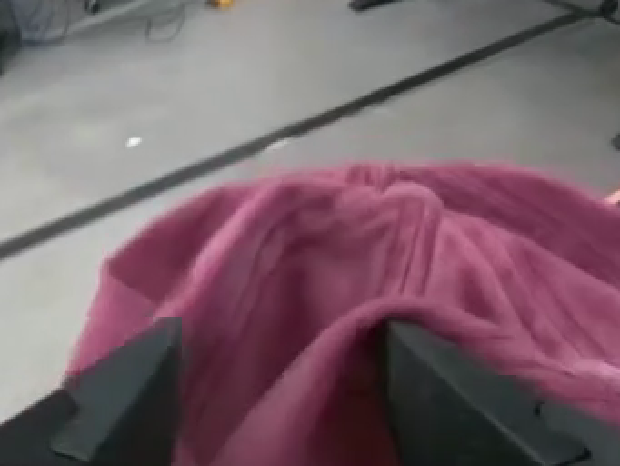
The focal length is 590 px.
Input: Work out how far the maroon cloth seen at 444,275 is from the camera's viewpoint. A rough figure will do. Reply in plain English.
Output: From where the picture was taken, the maroon cloth seen at 444,275 is about 12 cm away.
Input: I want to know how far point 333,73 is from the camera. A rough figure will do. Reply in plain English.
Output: Point 333,73 lies at roughly 238 cm from the camera.
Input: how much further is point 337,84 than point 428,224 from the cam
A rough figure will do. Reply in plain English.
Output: The additional distance from the camera to point 337,84, beyond point 428,224, is 218 cm.
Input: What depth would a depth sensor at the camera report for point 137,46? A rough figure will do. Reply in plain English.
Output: From the look of it, point 137,46 is 254 cm from the camera.
